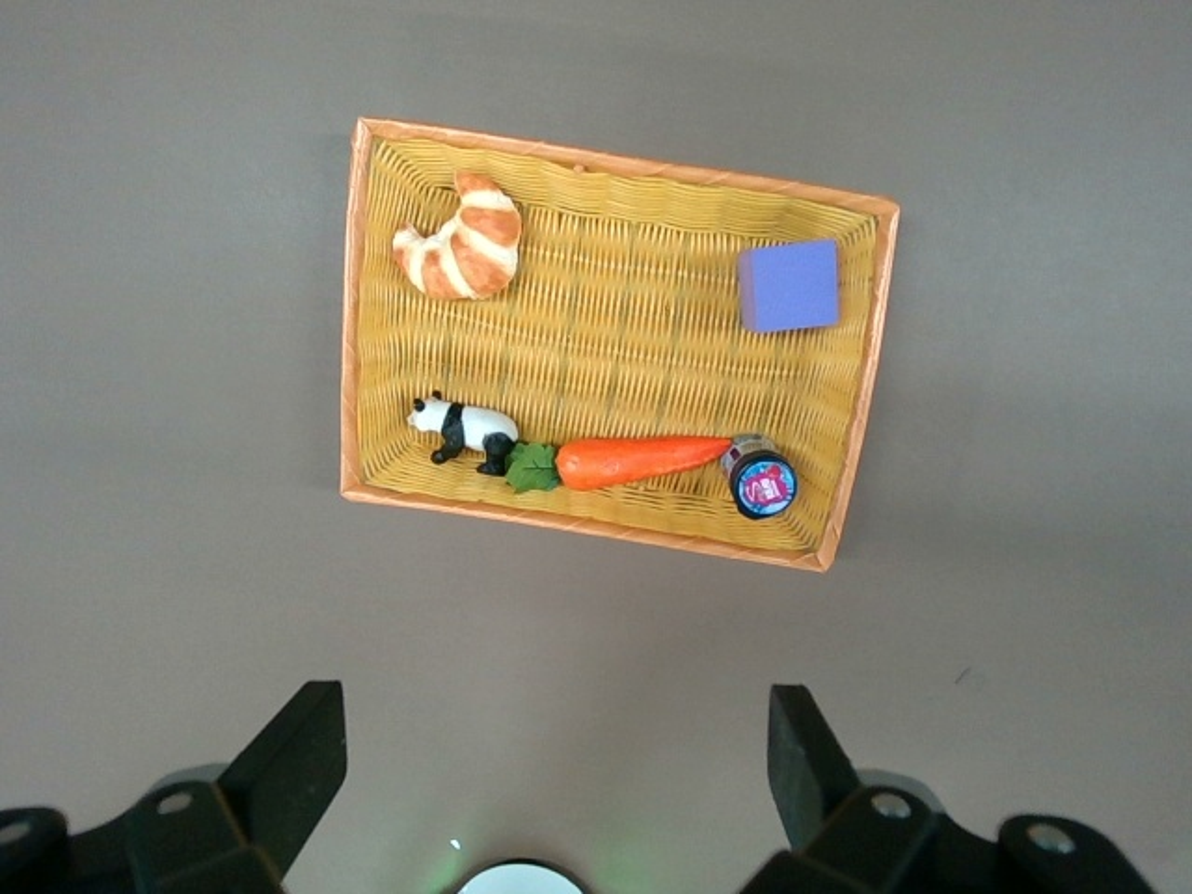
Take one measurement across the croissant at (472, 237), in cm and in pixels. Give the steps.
True span ≈ 9.6 cm
Edge pixels: (421, 290), (509, 200)
Apparent span = sqrt((509 - 421)^2 + (290 - 200)^2) = 126 px
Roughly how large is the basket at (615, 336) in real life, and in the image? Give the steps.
True span ≈ 39.8 cm
Edge pixels: (344, 305), (873, 386)
Apparent span = sqrt((873 - 344)^2 + (386 - 305)^2) = 535 px
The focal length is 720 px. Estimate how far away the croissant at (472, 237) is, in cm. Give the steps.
Distance from the camera = focal length * true span / apparent span = 720 * 9.6 / 126 = 54.9 cm
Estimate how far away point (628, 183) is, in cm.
52.7
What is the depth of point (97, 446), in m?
0.630
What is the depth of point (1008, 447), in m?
0.611
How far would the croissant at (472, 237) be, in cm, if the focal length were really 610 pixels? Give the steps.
Distance from the camera = focal length * true span / apparent span = 610 * 9.6 / 126 = 46.5 cm
